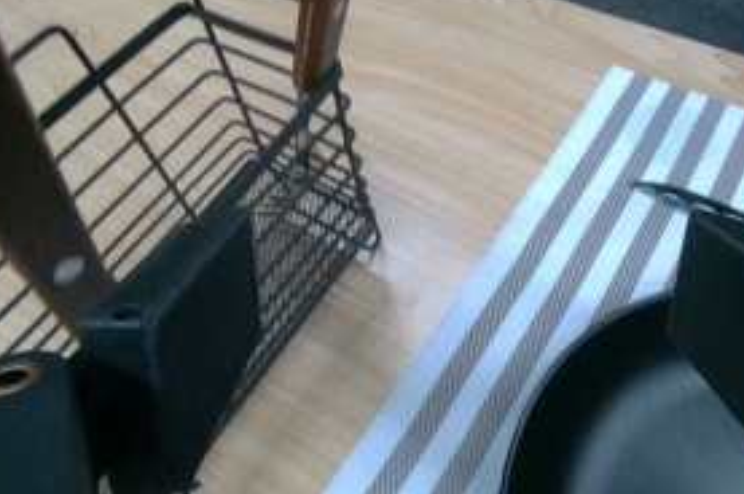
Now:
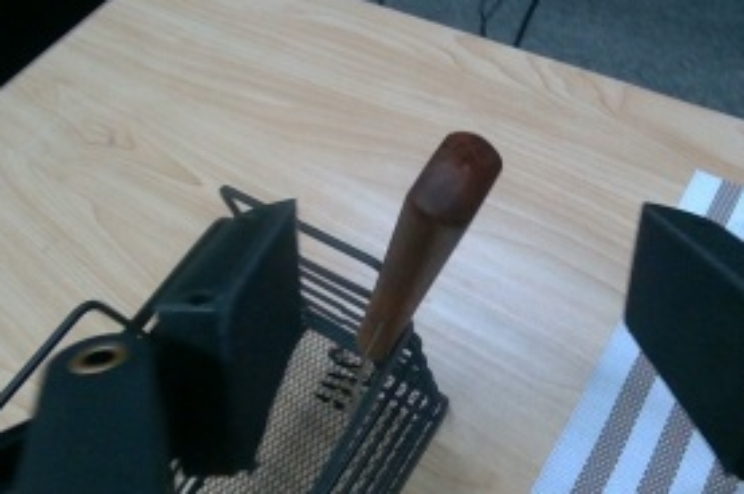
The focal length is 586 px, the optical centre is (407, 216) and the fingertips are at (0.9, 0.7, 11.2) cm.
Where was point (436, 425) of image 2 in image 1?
[369, 255]
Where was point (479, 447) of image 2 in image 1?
[406, 274]
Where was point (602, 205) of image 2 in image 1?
[529, 90]
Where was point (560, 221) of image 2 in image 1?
[492, 102]
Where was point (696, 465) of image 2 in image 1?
[596, 284]
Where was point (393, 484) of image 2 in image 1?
[316, 296]
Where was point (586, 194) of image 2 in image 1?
[516, 82]
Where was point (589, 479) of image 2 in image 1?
[502, 296]
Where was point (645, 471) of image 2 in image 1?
[552, 289]
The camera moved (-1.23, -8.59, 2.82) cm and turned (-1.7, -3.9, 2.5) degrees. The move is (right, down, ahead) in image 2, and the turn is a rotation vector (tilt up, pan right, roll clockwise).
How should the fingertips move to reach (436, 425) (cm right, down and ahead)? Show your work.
Match in image 1: (369, 255)
Lens distortion: small
Without the rotation = (369, 255) rotated by (1.7, 3.9, -2.5) degrees = (410, 238)
Parallax in y = 238 - 425 = -187 px
Pixels from centre = 238 - 216 = 22 px
Depth = (focal length * move down - pixels from centre * move ahead) / parallax = (586 * (-8.59) - 22 * 2.82) / (-187) = (-5033.74 - 62.04) / (-187) = -5095.78 / (-187) = 27.3 cm
Right of the camera = (x - centre x) * depth / focal length = (436 - 407) * 27.3 / 586 = 1.4 cm
Down from the camera = (y - centre y) * depth / focal length = (425 - 216) * 27.3 / 586 = 9.7 cm
From the fingertips = (right, down, depth) - fingertips = (1.4, 9.7, 27.3) - (0.9, 0.7, 11.2) = (0.5, 9.0, 16.1) cm
Is that point where the fingertips would close? no
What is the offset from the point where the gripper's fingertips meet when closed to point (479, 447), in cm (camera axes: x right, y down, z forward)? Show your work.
Match in image 1: (406, 274)
Lens distortion: small
Without the rotation = (406, 274) rotated by (1.7, 3.9, -2.5) degrees = (448, 256)
Parallax in y = 256 - 447 = -191 px
Pixels from centre = 256 - 216 = 40 px
Depth = (focal length * move down - pixels from centre * move ahead) / parallax = (586 * (-8.59) - 40 * 2.82) / (-191) = (-5033.74 - 112.8) / (-191) = -5146.54 / (-191) = 26.9 cm
Right of the camera = (x - centre x) * depth / focal length = (479 - 407) * 26.9 / 586 = 3.3 cm
Down from the camera = (y - centre y) * depth / focal length = (447 - 216) * 26.9 / 586 = 10.6 cm
From the fingertips = (right, down, depth) - fingertips = (3.3, 10.6, 26.9) - (0.9, 0.7, 11.2) = (2.4, 9.9, 15.7) cm
Is that point where the fingertips would close? no
